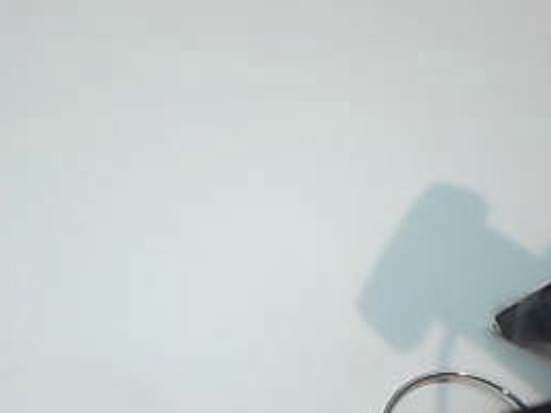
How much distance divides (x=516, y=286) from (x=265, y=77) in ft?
0.422

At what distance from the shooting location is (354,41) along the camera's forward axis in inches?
16.17

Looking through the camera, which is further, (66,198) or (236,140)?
(236,140)

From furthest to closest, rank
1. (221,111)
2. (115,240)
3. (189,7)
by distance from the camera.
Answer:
(189,7) > (221,111) > (115,240)

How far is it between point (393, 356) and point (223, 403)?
0.060 meters

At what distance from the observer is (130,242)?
32.4cm

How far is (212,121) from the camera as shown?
36.6cm

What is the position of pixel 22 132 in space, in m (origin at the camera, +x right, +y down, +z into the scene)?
(-0.090, -0.026, 0.344)

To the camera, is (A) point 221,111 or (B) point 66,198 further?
(A) point 221,111

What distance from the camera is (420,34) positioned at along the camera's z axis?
0.423 metres

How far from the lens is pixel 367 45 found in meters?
0.411

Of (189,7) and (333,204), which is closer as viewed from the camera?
(333,204)

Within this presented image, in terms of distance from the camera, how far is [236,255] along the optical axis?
32.9cm

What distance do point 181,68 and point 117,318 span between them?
117 millimetres

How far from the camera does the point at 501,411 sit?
0.311m

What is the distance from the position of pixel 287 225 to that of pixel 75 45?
112 mm

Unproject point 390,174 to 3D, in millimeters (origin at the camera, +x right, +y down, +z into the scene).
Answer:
(44, -12, 366)

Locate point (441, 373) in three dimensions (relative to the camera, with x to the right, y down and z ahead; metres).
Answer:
(0.055, 0.055, 0.316)

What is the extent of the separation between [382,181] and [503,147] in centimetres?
5.9

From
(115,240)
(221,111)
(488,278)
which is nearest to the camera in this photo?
(115,240)

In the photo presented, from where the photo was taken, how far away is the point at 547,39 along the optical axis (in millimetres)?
439

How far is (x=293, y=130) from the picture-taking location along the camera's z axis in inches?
14.60

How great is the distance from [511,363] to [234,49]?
16.7 centimetres
